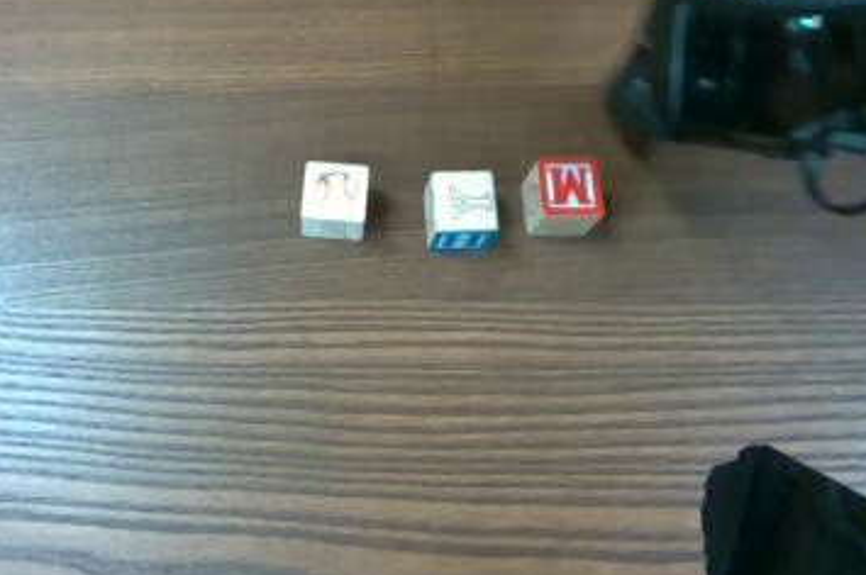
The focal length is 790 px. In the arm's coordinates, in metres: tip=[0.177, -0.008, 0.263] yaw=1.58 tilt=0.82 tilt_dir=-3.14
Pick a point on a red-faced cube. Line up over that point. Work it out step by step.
Red-faced cube: pixel (564, 186)
Where the gripper would land: (337, 503)
Offset right in the image ≈ 0.106 m
Offset up in the image ≈ 0.143 m
Image right, in the arm's axes = (cos(yaw), sin(yaw)) = (cos(1.58), sin(1.58)) = (-0.009, 1.000)
Image up, in the arm's axes = (-sin(yaw), cos(yaw)) = (-1.000, -0.009)
Move = offset right × image right + offset up × image up = 0.106 × (-0.009, 1.000) + 0.143 × (-1.000, -0.009) = (-0.144, 0.105) m
New position = tip + move = (0.177, -0.008) + (-0.144, 0.105) = (0.033, 0.097) m
Length of the move = √((-0.144)² + 0.105²) = 0.178 m
Already lined up (within 0.02 m)? 0.178 ≥ 0.02, so no
